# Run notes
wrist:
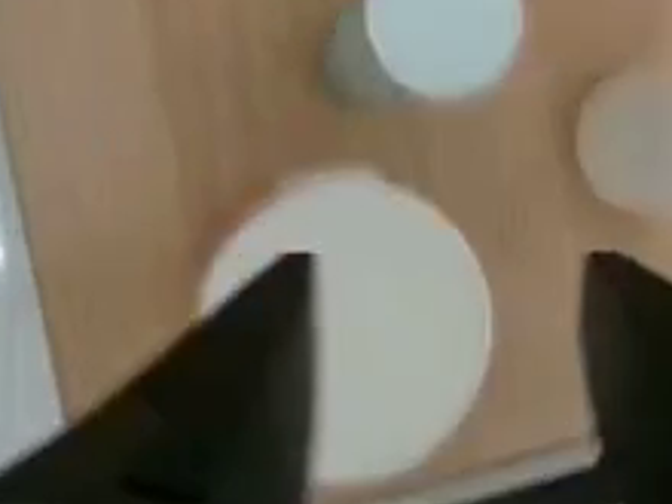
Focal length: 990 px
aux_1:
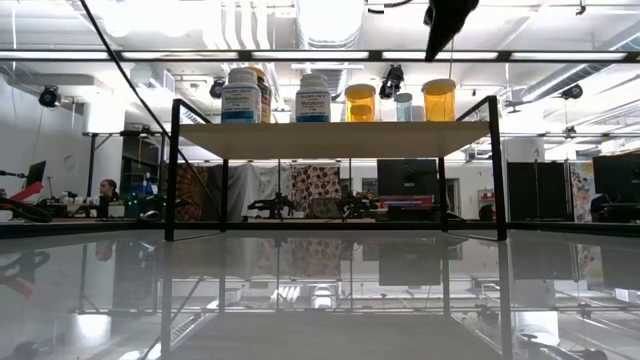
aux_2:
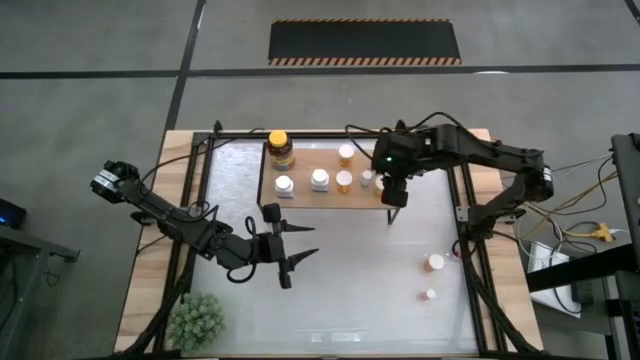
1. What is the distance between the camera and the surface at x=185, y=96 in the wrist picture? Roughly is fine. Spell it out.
Twenty centimetres.
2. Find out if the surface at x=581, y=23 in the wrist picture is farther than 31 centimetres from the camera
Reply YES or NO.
NO.
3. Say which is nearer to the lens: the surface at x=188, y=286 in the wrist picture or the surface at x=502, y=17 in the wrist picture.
The surface at x=502, y=17 in the wrist picture.
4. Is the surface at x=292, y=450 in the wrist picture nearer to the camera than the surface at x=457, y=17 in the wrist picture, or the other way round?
The surface at x=292, y=450 in the wrist picture.
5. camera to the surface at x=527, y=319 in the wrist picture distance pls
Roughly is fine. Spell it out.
Twenty-two centimetres.
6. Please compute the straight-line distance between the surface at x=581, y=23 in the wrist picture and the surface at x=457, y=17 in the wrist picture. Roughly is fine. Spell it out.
Eight centimetres.
